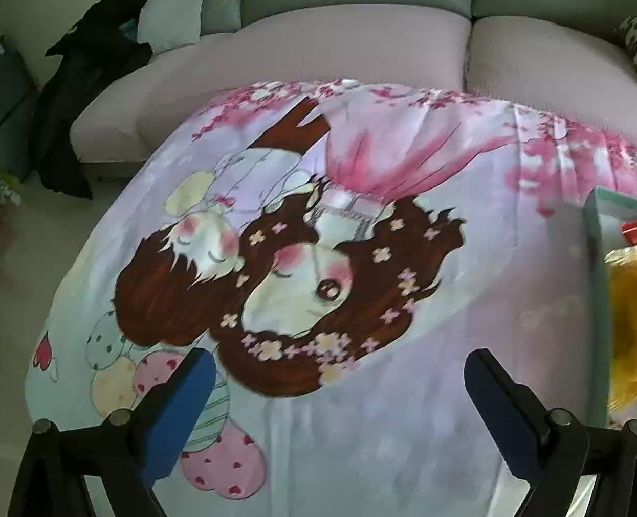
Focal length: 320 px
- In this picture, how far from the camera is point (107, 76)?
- About 87.4 cm.
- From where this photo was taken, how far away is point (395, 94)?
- About 34.8 cm.
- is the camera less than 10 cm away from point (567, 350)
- No.
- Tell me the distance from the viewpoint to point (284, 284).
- About 24.3 cm.
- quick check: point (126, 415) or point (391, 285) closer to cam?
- Point (126, 415).
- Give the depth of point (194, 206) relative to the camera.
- About 30.6 cm.
